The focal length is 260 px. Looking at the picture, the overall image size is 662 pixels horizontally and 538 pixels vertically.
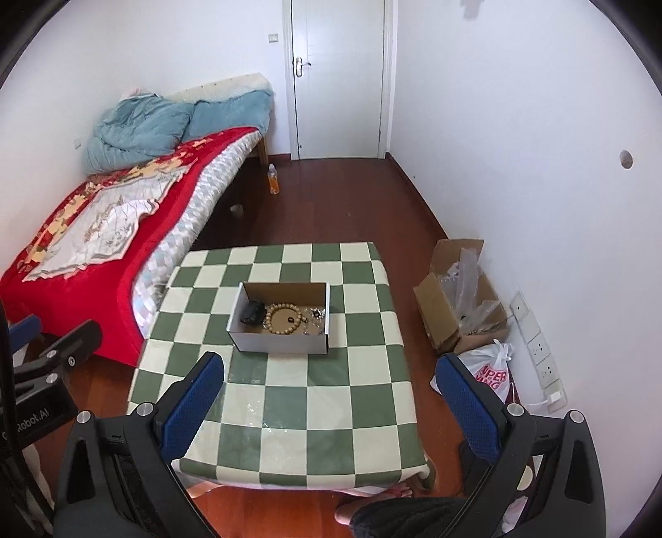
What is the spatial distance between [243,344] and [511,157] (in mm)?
1055

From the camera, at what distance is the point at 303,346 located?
0.46 metres

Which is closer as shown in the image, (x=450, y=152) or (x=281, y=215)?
(x=450, y=152)

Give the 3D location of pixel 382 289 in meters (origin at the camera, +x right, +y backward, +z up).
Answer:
(0.125, -0.588, -0.019)

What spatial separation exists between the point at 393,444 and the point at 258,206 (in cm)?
170.0

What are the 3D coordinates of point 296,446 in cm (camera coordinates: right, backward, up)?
(-5.5, -35.2, -27.2)

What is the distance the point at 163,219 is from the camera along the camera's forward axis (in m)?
0.76

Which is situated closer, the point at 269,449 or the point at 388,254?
the point at 269,449

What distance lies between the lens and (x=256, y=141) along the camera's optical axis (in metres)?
1.67

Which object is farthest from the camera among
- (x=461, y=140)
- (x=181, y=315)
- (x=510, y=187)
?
(x=461, y=140)

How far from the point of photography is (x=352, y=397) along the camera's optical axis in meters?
0.41

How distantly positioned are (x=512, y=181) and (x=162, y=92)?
112.43 inches

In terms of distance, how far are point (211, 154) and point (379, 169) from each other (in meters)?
1.53

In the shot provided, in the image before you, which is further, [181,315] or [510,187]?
[510,187]

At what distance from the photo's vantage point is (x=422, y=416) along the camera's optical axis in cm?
76.8

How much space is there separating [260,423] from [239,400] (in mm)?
61

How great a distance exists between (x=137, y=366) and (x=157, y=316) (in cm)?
14.4

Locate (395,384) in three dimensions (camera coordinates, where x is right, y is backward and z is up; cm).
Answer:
(12.0, -42.9, -18.9)

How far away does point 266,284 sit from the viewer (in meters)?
0.51

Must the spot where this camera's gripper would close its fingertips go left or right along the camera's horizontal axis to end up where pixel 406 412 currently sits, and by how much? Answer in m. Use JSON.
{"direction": "right", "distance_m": 0.134}

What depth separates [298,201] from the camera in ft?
5.77

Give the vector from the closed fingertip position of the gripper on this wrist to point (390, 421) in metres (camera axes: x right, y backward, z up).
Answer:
(0.104, -0.252, -0.204)

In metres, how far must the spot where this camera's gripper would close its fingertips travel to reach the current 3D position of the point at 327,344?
0.33

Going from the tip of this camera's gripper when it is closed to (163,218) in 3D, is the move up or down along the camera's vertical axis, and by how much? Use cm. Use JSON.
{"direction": "up", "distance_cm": 26.5}

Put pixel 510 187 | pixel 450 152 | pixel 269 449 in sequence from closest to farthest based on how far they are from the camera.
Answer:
pixel 269 449
pixel 510 187
pixel 450 152

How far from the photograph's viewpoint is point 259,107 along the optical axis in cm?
169.4

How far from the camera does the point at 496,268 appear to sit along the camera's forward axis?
891 mm
